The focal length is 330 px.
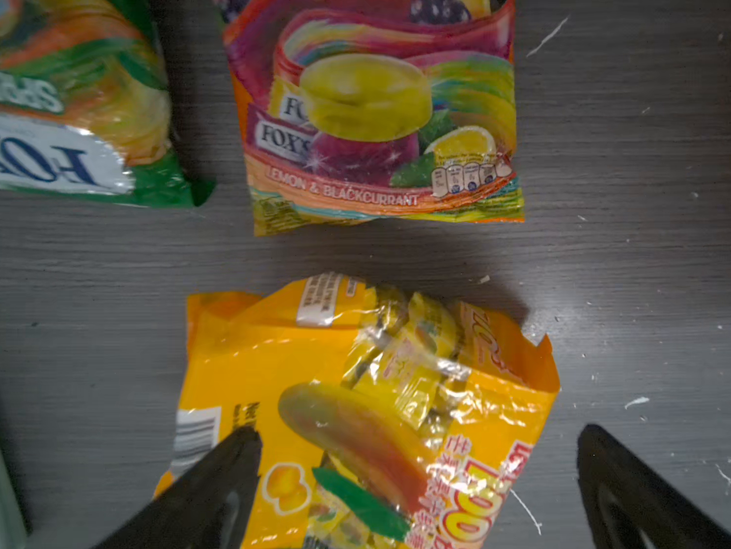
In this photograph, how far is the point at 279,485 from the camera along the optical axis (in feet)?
0.54

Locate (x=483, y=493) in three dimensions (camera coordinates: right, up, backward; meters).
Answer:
(0.054, -0.092, -0.146)

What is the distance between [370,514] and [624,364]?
0.564 feet

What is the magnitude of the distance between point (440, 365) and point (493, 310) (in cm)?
7.4

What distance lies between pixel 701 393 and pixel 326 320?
249mm

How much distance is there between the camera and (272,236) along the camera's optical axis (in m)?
0.19

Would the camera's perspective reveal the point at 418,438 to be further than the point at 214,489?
Yes

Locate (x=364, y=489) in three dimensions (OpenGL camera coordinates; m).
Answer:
(0.001, -0.094, -0.160)

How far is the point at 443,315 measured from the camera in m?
0.15

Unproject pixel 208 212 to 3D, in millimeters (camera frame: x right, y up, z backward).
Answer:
(-83, 32, -190)

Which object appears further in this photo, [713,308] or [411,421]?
[713,308]

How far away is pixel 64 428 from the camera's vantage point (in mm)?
249

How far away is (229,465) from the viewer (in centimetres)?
8.9

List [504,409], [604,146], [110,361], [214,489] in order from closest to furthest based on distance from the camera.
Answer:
[214,489], [504,409], [604,146], [110,361]

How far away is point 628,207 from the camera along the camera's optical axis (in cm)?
16.0

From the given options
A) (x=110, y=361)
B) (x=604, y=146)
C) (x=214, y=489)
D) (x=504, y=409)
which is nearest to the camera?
(x=214, y=489)

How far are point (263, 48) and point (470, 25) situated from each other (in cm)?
8.3

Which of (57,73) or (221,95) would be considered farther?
(221,95)

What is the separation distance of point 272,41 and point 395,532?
0.694ft

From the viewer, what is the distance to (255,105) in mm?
144

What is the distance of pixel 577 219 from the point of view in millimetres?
166

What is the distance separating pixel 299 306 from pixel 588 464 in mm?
104

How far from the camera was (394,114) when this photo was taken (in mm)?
133
